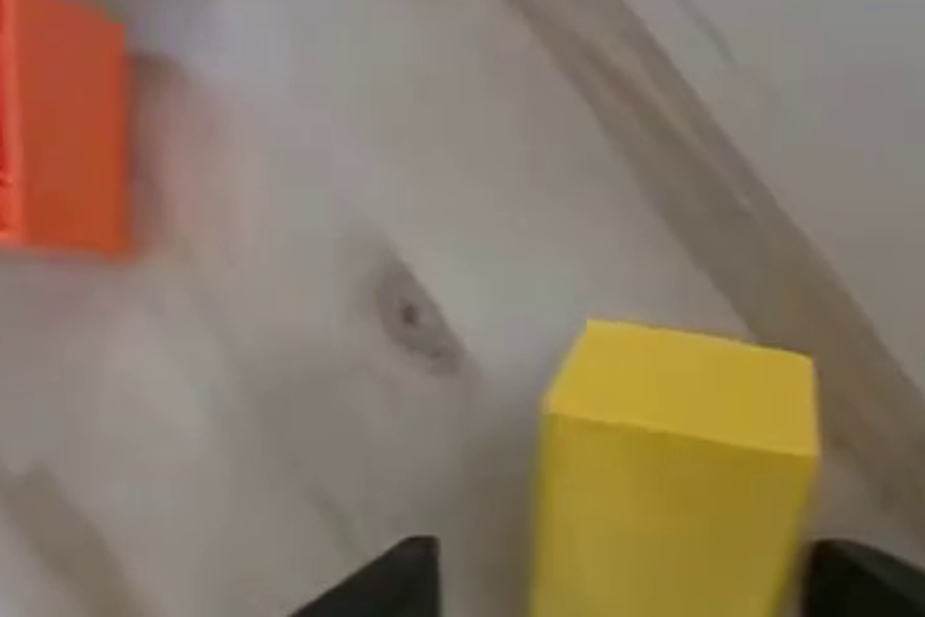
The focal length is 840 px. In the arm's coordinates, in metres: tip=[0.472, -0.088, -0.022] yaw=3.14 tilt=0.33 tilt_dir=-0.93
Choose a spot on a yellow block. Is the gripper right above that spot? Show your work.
Yellow block: at (682, 451)
Where the gripper would land: (654, 579)
Offset right in the picture ≈ 0.006 m
Offset up in the picture ≈ 0.020 m
Picture right, in the arm's axes = (cos(yaw), sin(yaw)) = (cos(3.14), sin(3.14)) = (-1.000, 0.002)
Picture up, in the arm's axes = (-sin(yaw), cos(yaw)) = (-0.002, -1.000)
Move = offset right × picture right + offset up × picture up = 0.006 × (-1.000, 0.002) + 0.020 × (-0.002, -1.000) = (-0.006, -0.020) m
New position = tip + move = (0.472, -0.088) + (-0.006, -0.020) = (0.466, -0.108) m
Distance to move = √((-0.006)² + (-0.020)²) = 0.021 m
Lined up (within 0.02 m)? 0.021 ≥ 0.02, so no
